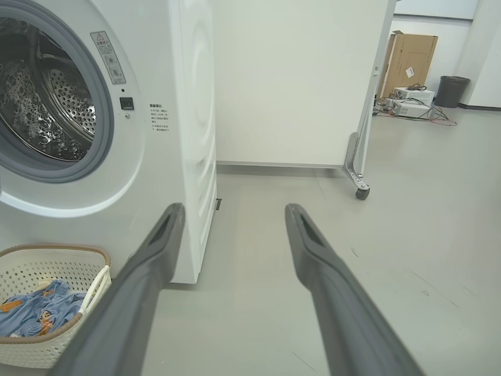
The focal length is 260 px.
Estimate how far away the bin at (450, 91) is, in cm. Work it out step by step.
Real span ≈ 23.0 cm
Endpoints: (438, 88), (462, 95)
Apparent span = √((462 - 438)² + (95 - 88)²) = 25 px
Depth = focal length · real span / apparent span = 260 · 23.0 / 25 = 239.2 cm
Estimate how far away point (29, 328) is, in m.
0.494
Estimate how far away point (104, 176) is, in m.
0.534
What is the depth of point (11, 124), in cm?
59.6
